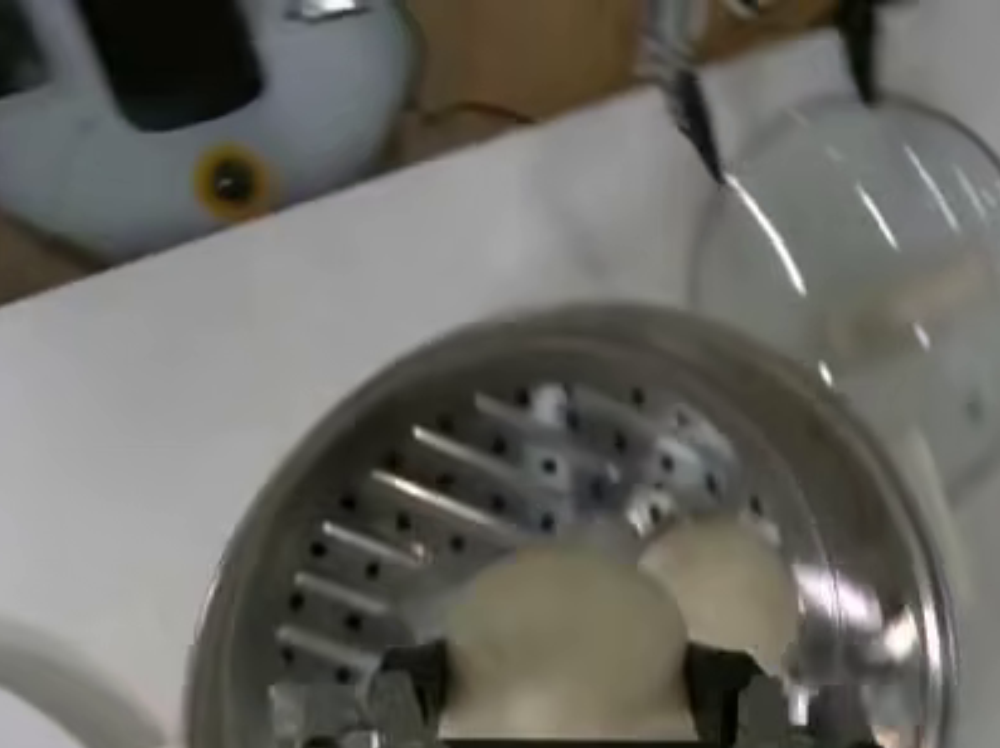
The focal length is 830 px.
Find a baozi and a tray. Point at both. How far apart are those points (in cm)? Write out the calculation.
Baozi: at (739, 578), depth ≈ 35.1 cm
Tray: at (442, 507), depth ≈ 34.6 cm
Gap in the image plane ≈ 13.0 cm
Depth gap = 35.1 − 34.6 = 0.5 cm
Total distance = √(gap in the image plane² + depth gap²) = √(13.0² + 0.5²) = 13.0 cm
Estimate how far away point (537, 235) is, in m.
0.51
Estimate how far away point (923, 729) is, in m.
0.34
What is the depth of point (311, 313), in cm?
47.4
